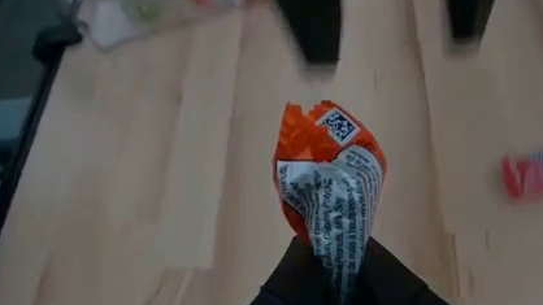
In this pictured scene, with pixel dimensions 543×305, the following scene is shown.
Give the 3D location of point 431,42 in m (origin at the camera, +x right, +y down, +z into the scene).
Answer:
(0.109, -0.075, 0.288)

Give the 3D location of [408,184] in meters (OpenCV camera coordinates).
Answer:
(0.080, 0.019, 0.244)

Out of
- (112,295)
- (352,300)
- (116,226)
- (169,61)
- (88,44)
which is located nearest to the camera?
(352,300)

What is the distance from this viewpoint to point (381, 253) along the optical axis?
89 mm

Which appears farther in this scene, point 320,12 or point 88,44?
point 88,44

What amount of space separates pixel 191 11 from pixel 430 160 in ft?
0.835

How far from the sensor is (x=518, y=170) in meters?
0.221

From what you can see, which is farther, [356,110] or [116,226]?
[116,226]

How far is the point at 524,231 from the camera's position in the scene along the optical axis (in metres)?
0.211

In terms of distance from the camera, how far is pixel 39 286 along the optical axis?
0.986 feet

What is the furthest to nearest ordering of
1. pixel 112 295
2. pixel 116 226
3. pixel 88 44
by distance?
pixel 88 44, pixel 116 226, pixel 112 295

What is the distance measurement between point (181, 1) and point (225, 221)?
8.75 inches

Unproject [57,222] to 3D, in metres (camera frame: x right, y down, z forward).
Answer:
(-0.164, 0.054, 0.325)

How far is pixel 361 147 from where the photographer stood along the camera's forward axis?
9.1 cm

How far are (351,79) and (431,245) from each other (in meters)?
0.128

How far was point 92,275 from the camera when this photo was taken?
28.9 cm

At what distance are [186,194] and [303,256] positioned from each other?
218 mm

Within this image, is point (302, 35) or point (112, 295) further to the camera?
point (112, 295)

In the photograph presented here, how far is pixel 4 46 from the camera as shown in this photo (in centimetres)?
197.7

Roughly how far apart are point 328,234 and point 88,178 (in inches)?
11.71

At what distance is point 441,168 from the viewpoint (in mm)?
242

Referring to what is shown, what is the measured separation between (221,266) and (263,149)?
8.4 cm

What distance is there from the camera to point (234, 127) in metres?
0.311
